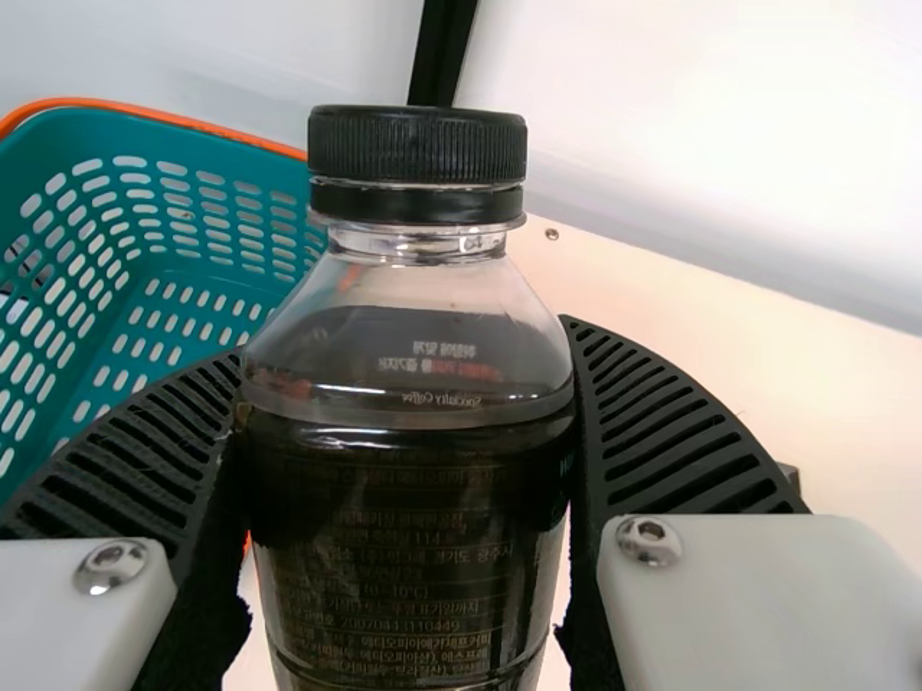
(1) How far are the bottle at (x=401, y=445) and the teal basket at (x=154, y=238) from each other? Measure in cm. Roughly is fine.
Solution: 57
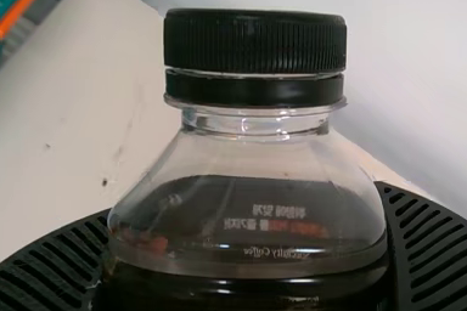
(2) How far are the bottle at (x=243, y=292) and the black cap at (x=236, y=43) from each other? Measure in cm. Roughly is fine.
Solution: 4
